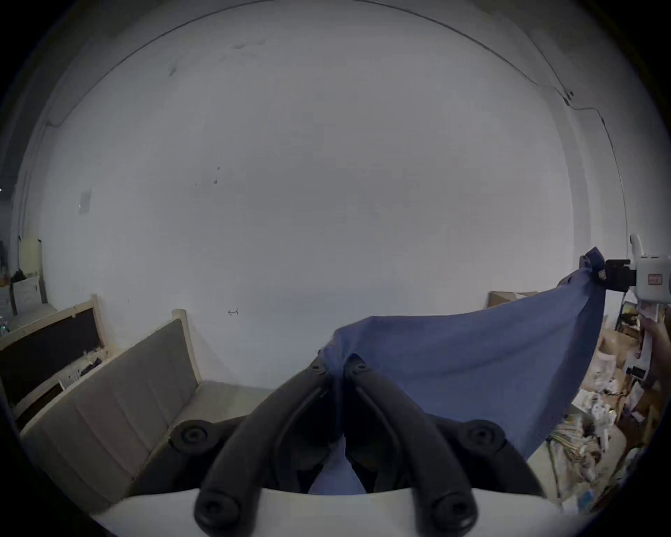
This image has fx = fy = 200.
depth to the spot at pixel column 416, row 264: 789 millimetres
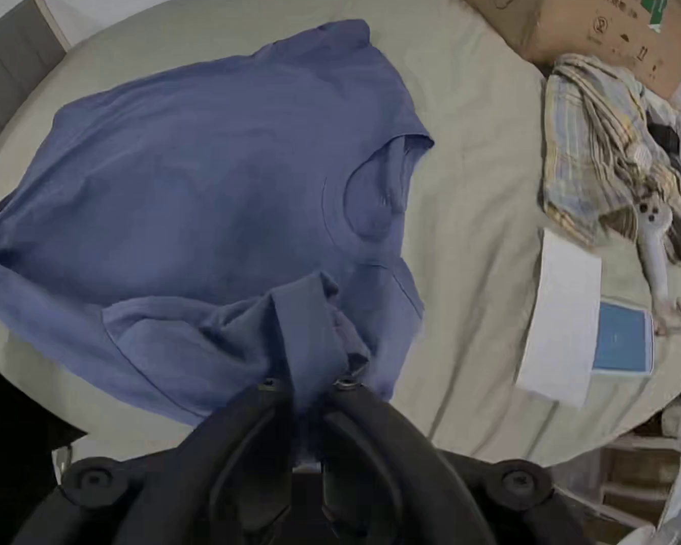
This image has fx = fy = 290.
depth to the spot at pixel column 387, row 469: 58 millimetres
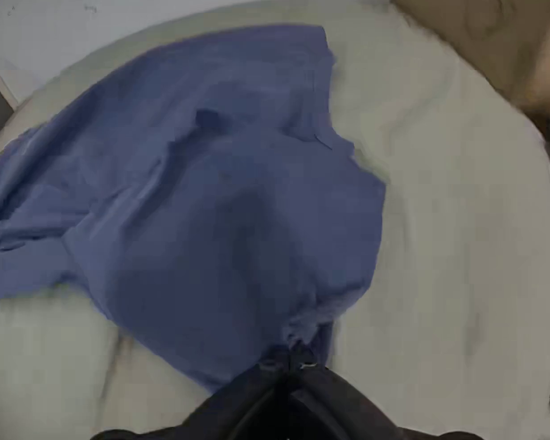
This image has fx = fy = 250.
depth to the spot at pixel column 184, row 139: 195 millimetres
